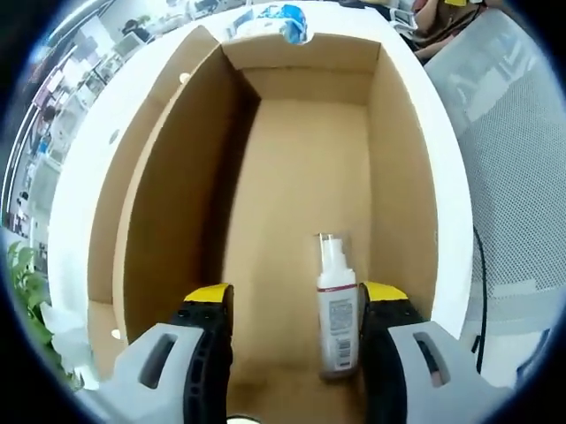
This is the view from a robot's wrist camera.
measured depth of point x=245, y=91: 18.3 cm
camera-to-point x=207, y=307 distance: 7.5 cm
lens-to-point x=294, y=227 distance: 15.7 cm
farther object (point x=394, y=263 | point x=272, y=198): point x=272, y=198
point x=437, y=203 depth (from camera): 6.5 cm
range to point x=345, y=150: 17.5 cm
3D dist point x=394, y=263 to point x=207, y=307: 11.1 cm
